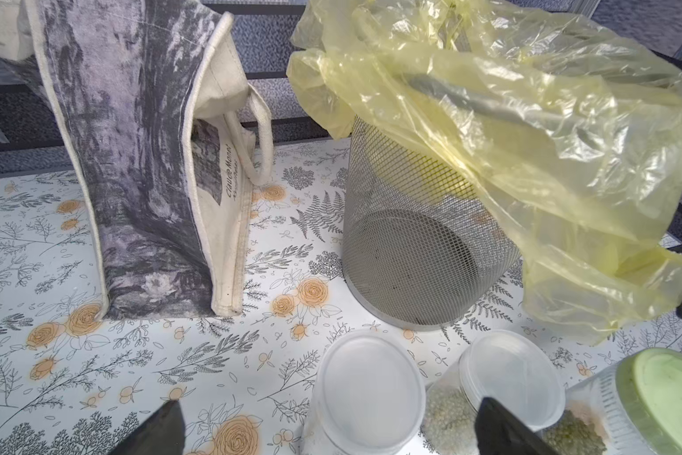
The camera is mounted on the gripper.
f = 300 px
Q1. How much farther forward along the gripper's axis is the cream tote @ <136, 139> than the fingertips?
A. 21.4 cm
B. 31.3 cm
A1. A. 21.4 cm

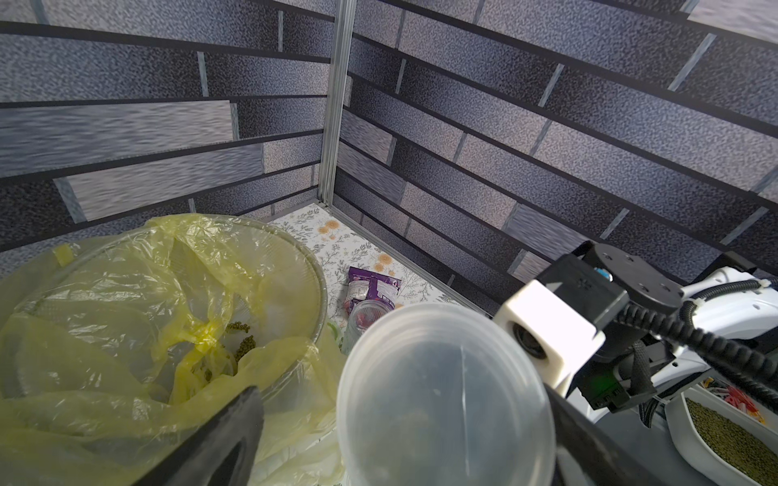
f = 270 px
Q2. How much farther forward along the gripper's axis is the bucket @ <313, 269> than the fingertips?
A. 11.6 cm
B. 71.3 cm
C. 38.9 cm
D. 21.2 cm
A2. D. 21.2 cm

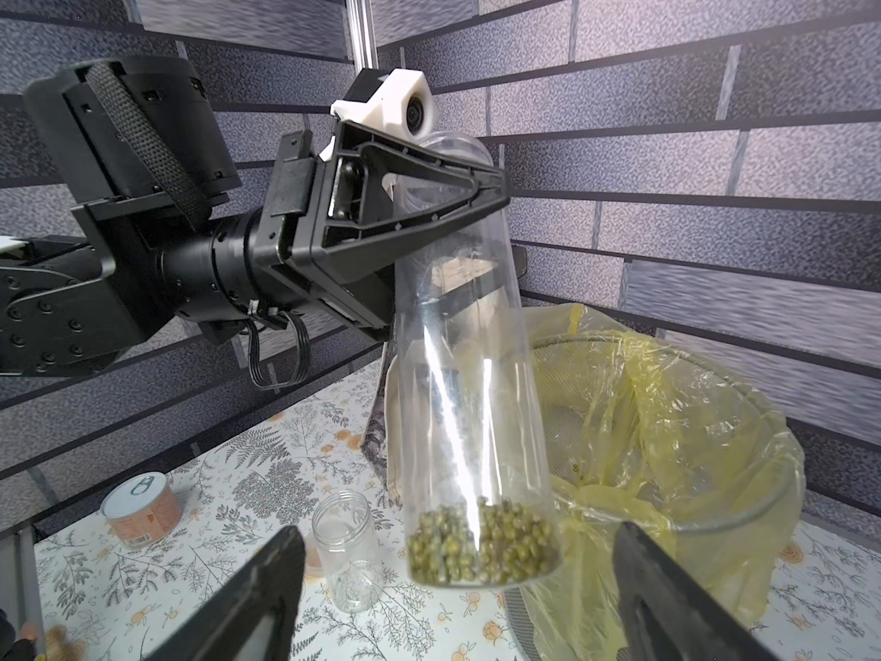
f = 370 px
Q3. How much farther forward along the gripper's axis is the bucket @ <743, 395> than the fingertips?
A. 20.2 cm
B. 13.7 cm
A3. A. 20.2 cm

